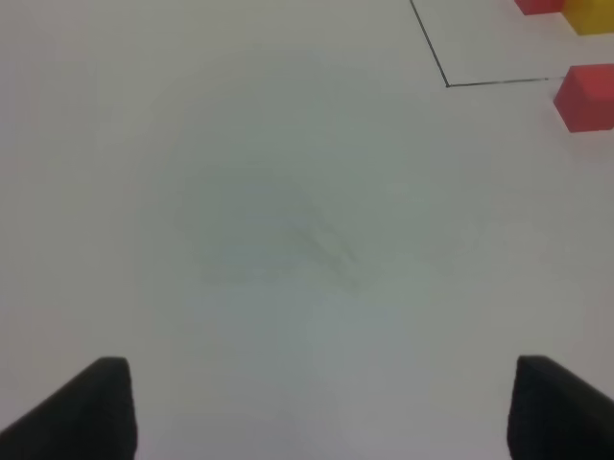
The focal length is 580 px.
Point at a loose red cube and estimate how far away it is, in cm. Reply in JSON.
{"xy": [585, 95], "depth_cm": 49.4}
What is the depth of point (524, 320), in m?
0.401
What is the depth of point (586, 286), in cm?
42.2
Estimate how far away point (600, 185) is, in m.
0.482
